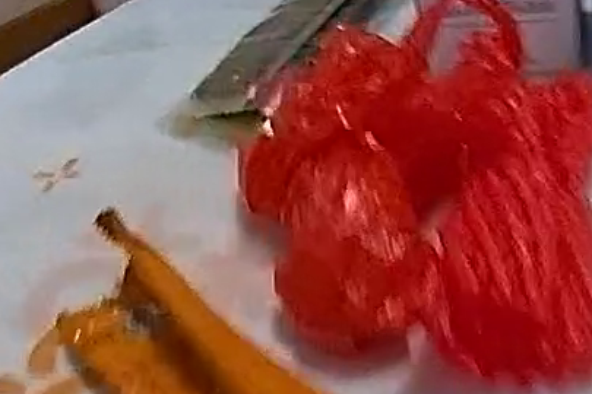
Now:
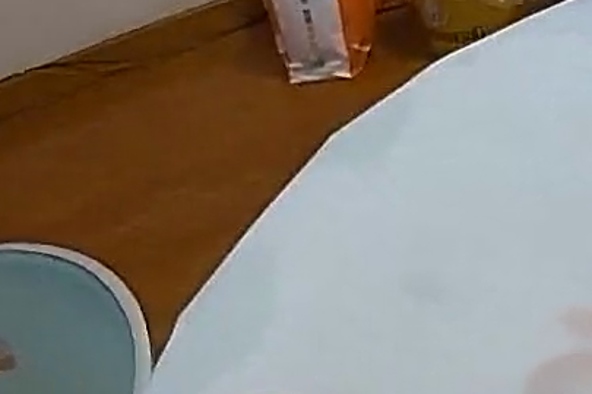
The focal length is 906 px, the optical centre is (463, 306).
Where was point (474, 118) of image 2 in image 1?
out of view
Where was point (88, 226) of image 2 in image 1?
out of view
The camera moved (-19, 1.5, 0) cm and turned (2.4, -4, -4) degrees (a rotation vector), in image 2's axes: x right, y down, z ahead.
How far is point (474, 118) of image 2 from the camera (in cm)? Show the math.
Match in image 1: out of view, so can't triangulate
Estimated depth ≈ 32.8 cm
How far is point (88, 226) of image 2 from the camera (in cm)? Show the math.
Match in image 1: out of view, so can't triangulate
Estimated depth ≈ 146.3 cm
